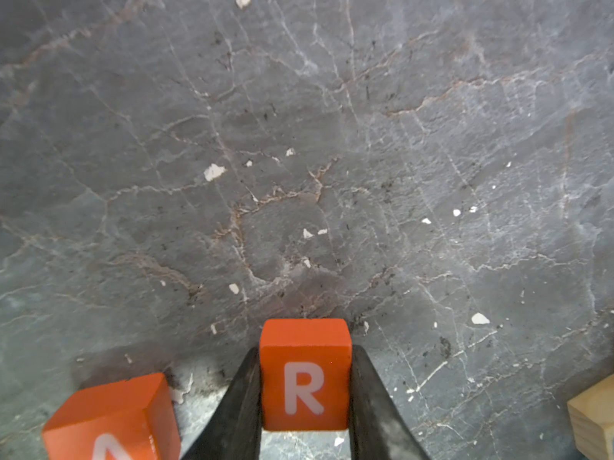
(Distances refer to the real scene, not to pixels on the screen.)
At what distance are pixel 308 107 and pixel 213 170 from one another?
3.7 centimetres

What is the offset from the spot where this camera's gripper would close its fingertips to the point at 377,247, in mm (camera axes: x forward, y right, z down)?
(1, 27, -41)

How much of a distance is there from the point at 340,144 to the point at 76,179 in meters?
0.084

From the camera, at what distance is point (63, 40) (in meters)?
0.071

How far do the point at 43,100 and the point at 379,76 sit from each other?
10.4 cm

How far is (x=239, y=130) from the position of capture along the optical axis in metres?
0.083

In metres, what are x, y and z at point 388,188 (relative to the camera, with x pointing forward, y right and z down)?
(0.095, 0.030, -0.015)

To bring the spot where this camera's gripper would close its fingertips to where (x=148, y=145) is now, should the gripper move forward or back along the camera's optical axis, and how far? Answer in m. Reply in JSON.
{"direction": "back", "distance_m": 0.018}

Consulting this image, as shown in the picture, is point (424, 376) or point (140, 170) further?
point (424, 376)

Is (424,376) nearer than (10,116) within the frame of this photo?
No

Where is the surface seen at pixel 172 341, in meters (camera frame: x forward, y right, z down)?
(0.091, -0.047, 0.036)

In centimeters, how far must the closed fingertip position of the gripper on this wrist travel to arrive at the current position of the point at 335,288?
2.8

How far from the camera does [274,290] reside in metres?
0.094

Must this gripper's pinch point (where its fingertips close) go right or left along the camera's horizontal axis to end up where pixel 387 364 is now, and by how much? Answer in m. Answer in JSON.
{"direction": "right", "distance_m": 0.033}

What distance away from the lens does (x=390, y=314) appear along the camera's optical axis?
10.4 cm

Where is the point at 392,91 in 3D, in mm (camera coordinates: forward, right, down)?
(89, 30, -46)

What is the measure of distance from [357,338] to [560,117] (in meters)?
0.117

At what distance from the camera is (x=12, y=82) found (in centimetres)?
7.1

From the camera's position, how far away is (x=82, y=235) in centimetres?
8.1

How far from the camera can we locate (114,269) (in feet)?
0.276

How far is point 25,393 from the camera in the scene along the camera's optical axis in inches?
3.39

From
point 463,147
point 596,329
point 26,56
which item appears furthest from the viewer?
point 596,329

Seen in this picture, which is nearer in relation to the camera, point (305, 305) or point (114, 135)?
point (114, 135)

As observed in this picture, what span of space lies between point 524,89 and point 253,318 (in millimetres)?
132

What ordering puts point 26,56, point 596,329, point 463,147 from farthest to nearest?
point 596,329 → point 463,147 → point 26,56

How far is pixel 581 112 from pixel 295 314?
0.139m

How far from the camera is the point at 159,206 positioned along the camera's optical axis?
83 millimetres
